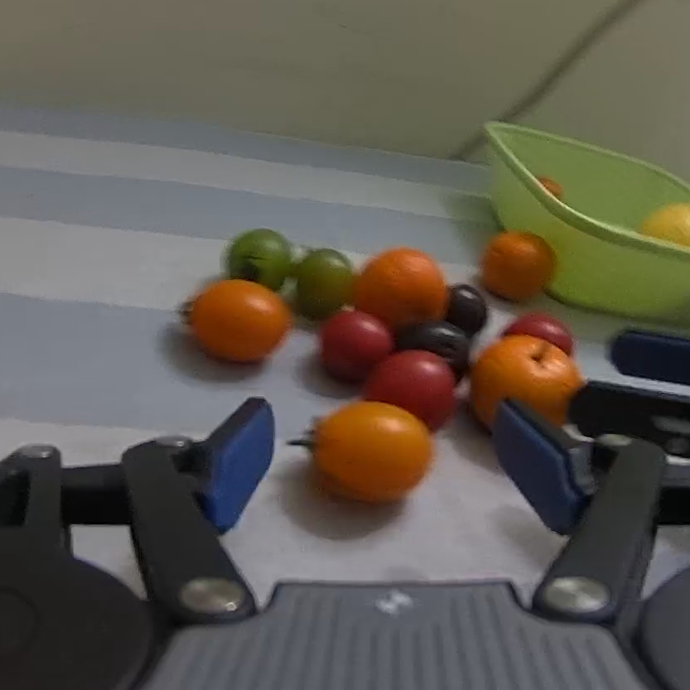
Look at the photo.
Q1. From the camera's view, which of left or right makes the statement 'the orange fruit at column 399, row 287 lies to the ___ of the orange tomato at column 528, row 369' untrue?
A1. Right

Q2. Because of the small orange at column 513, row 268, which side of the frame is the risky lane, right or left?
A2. Right

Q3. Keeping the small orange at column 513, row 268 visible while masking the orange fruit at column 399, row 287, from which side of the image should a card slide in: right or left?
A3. Left

